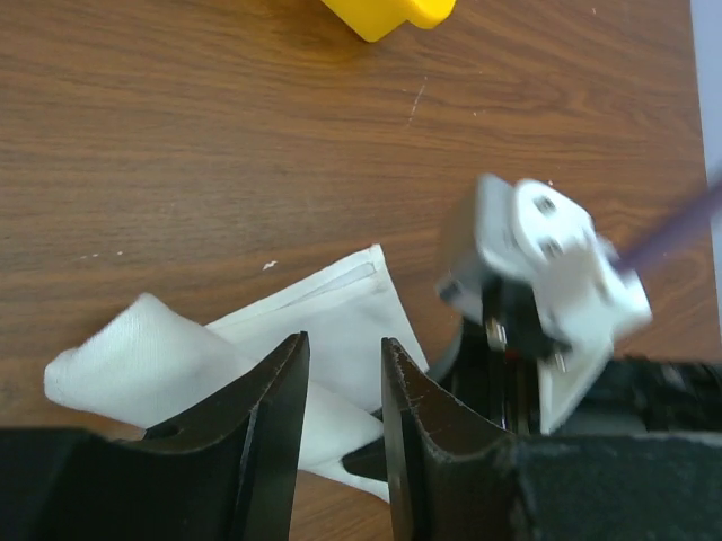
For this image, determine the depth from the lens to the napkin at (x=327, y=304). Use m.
About 0.262 m.
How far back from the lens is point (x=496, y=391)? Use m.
About 0.152 m.
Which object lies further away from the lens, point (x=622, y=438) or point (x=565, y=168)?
Point (x=565, y=168).
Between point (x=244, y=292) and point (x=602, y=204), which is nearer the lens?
Point (x=244, y=292).
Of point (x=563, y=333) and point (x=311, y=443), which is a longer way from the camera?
Point (x=311, y=443).
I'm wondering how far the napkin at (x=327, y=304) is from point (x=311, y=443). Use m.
About 0.082 m.
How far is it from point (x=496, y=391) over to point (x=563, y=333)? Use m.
About 0.052 m.
